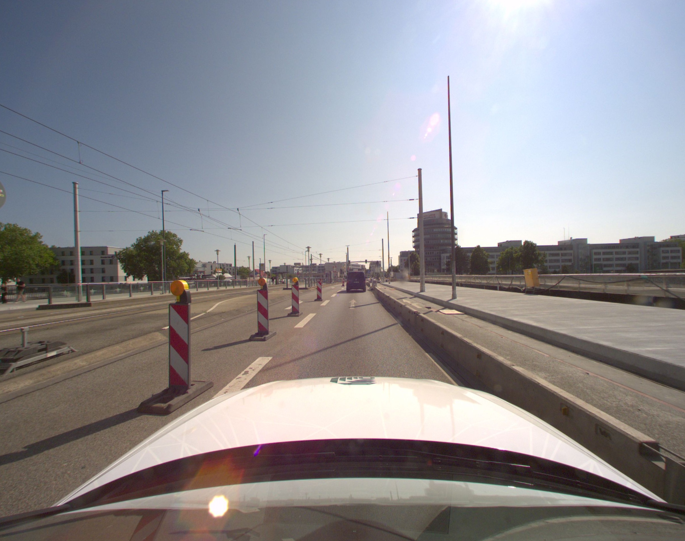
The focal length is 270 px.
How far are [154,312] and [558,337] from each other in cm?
1319

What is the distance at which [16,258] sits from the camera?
258 ft

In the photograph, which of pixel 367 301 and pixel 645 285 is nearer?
pixel 645 285

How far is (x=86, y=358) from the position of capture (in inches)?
193

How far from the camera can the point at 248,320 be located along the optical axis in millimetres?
9436

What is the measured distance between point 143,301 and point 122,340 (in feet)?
43.3

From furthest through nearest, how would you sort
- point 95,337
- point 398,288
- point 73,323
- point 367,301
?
point 398,288
point 367,301
point 73,323
point 95,337

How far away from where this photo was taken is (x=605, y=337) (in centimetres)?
531

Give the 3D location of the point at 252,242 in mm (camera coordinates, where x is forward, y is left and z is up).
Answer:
(60239, 19650, 6157)

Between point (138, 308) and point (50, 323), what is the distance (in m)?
4.00

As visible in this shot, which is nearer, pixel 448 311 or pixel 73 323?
pixel 73 323

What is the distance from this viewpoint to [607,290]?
1122 cm

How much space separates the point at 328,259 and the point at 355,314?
1513 inches

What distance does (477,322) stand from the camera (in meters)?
8.98

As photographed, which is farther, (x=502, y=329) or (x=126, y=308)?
(x=126, y=308)

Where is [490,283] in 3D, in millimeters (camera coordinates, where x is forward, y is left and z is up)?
(21239, -11728, -1007)

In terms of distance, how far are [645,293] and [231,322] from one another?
48.8 feet

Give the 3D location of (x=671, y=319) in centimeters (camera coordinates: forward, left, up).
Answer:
(659, -821, -120)

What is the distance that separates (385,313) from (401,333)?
396cm

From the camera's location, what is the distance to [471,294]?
53.6 feet

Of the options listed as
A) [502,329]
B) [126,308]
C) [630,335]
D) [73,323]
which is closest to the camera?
[630,335]

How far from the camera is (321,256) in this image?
39.7m

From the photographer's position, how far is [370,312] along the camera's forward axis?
1121cm
